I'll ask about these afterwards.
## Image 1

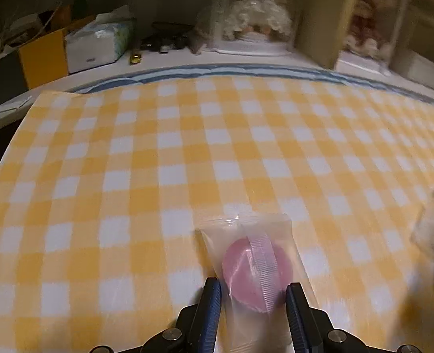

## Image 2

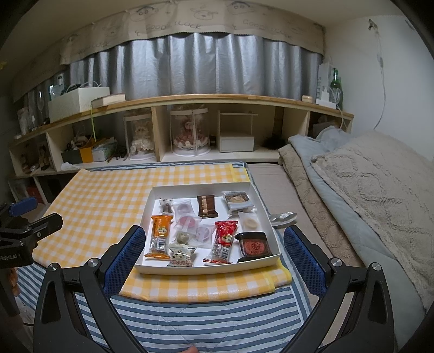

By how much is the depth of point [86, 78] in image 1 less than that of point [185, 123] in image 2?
45.0 centimeters
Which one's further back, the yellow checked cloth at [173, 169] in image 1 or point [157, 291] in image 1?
The yellow checked cloth at [173, 169] in image 1
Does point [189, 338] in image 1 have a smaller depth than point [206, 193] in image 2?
Yes
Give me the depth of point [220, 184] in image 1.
Approx. 17.9 centimeters
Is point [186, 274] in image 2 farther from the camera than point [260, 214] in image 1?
Yes
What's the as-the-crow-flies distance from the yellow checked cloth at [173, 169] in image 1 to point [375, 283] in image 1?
Approx. 16.3 centimeters
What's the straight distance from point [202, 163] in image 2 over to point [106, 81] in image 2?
Approx. 80.1 centimeters
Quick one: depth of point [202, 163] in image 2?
Approx. 68.7 centimeters
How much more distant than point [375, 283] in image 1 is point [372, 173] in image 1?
Approx. 6.9 centimeters
